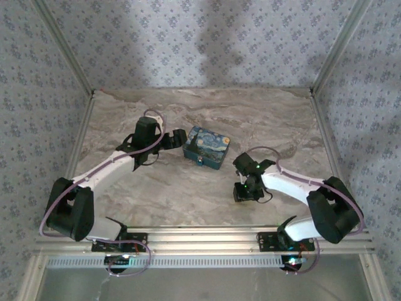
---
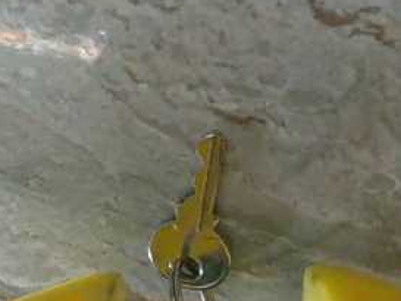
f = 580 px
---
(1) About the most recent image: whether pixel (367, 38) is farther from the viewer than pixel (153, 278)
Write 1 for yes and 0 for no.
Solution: 0
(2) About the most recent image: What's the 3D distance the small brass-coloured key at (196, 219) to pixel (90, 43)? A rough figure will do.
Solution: 3cm.
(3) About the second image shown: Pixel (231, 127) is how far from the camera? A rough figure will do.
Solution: 9cm.
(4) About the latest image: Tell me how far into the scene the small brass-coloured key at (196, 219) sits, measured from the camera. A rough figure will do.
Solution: 9cm.
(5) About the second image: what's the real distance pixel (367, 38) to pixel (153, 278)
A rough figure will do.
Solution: 6cm.
